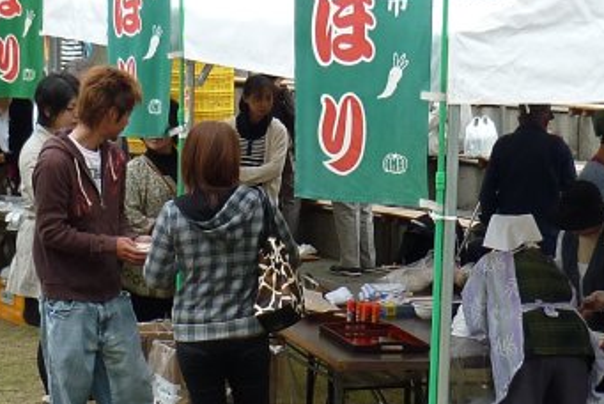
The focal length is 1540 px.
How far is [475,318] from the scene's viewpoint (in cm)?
677

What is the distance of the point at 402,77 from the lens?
5487 millimetres

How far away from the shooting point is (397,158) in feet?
18.2

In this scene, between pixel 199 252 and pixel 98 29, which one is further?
pixel 98 29

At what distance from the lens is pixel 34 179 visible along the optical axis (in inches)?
266

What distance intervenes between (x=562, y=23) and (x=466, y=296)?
183 cm

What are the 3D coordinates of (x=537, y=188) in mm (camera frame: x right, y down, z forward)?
(1555, -87, 10137)

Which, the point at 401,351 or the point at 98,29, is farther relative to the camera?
the point at 98,29

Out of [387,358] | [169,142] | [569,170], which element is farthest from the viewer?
[569,170]

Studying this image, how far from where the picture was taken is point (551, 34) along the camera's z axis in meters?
5.31

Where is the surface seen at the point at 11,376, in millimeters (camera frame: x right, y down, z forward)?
(-1821, 1094, 9815)

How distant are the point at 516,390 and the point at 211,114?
15.0 ft

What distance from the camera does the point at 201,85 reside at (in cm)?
1020

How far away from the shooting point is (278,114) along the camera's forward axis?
12.2 m

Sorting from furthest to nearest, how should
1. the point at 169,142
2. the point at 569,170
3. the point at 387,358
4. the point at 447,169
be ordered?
the point at 569,170 → the point at 169,142 → the point at 387,358 → the point at 447,169

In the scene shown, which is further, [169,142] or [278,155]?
[278,155]

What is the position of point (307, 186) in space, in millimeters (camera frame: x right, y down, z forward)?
(20, -57, 5803)

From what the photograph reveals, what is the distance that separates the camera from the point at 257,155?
10449mm

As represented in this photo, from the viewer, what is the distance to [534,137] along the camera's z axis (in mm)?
10183

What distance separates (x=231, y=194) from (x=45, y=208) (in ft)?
2.97

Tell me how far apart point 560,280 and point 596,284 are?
1.42 metres

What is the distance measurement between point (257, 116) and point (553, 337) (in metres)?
4.21

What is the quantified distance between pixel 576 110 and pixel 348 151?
36.0 feet
